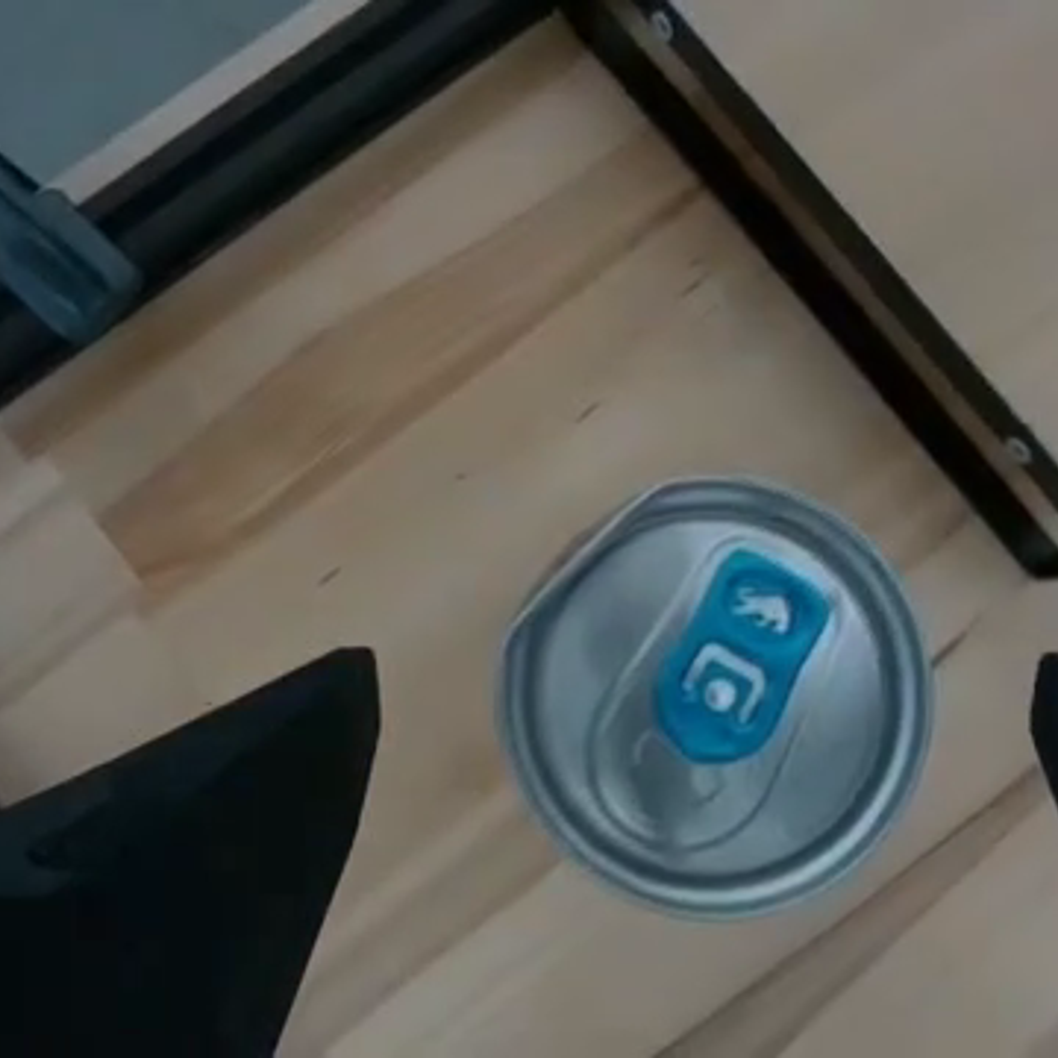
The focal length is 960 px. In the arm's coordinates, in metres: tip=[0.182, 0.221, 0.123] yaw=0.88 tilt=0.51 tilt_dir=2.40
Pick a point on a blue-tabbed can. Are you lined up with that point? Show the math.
Blue-tabbed can: at (718, 697)
Going straight down, the gripper lands at: (728, 704)
Gap right in the image ≈ -0.002 m
Gap up in the image ≈ 0.001 m
Image right, in the arm's axes = (cos(yaw), sin(yaw)) = (cos(0.88), sin(0.88)) = (0.637, 0.771)
Image up, in the arm's axes = (-sin(yaw), cos(yaw)) = (-0.771, 0.637)
Move = gap right · image right + gap up · image up = -0.002 · (0.637, 0.771) + 0.001 · (-0.771, 0.637) = (-0.002, -0.001) m
Goal = tip + move = (0.182, 0.221) + (-0.002, -0.001) = (0.180, 0.220) m
Length of the move = √((-0.002)² + (-0.001)²) = 0.002 m
Lined up (within 0.02 m)? 0.002 < 0.02, so yes
